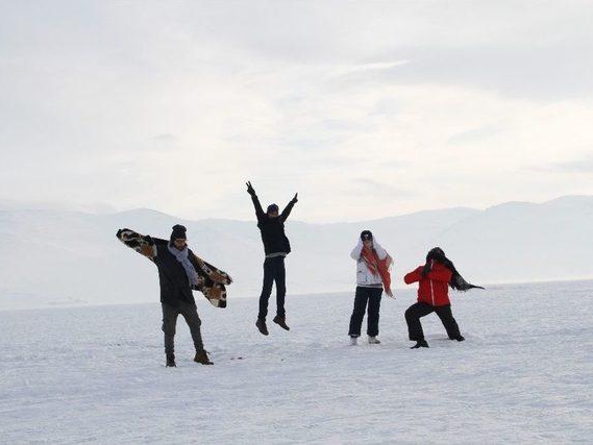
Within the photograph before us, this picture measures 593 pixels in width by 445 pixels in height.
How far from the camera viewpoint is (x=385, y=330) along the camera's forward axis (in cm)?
2212

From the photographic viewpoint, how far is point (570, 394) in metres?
8.38

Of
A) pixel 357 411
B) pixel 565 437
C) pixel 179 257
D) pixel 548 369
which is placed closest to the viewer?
pixel 565 437

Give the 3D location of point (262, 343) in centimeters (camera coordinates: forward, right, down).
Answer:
(1639, -71, 251)

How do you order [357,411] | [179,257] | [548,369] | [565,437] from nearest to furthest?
[565,437] < [357,411] < [548,369] < [179,257]

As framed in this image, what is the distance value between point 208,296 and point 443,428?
7483 millimetres

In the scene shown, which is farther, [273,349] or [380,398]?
[273,349]

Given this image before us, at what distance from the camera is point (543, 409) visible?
772 cm

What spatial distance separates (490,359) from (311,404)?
4.08 m

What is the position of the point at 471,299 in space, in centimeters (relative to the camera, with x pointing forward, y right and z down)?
(6154, 1364, 601)

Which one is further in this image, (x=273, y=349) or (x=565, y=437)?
(x=273, y=349)

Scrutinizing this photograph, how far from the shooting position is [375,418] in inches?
301

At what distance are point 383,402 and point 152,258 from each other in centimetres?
573

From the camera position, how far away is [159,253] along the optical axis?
12.6 m

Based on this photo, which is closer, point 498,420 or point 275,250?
point 498,420

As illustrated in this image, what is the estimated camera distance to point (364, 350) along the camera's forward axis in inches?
540

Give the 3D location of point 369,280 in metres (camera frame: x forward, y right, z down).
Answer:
(14.51, 1.34, 1.07)

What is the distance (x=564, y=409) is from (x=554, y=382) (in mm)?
1569

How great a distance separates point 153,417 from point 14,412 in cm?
211

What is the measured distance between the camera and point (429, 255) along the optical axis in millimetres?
13964

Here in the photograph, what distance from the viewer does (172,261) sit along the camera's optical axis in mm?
12621

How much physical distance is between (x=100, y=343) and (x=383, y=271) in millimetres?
11063

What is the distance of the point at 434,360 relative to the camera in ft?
39.0
